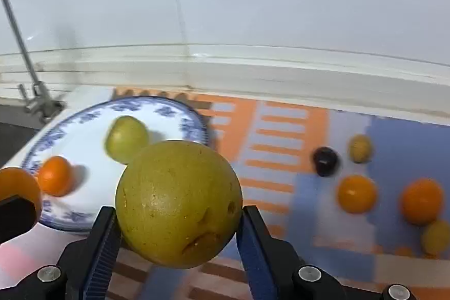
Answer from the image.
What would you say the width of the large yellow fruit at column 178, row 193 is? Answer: 1.8 inches or so.
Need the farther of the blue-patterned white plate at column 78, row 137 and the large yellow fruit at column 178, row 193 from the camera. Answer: The blue-patterned white plate is the farther one.
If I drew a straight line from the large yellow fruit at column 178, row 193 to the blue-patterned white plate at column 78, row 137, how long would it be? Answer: Roughly 12.1 inches.
